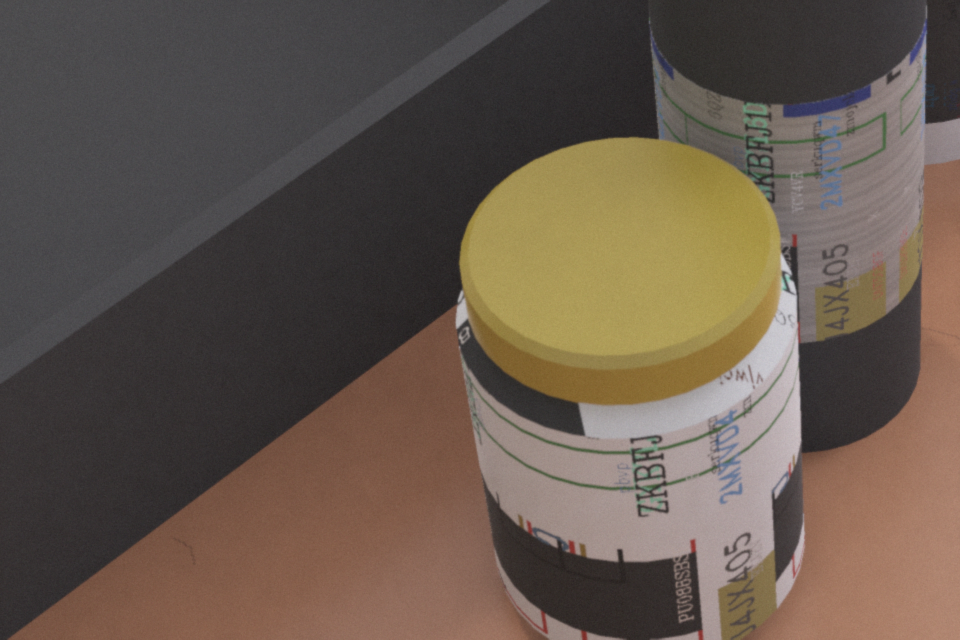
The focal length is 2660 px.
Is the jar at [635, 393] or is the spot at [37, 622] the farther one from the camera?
I think the spot at [37, 622].
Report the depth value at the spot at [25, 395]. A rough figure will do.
It's 0.59m away.
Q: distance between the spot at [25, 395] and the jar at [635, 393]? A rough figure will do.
Estimated: 0.14m.
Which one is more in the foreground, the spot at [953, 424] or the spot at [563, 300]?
the spot at [563, 300]
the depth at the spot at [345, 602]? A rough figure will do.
I'd say 0.63m.
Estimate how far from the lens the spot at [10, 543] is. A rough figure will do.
Around 0.61m.
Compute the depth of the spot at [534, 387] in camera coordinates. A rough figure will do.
About 0.54m.
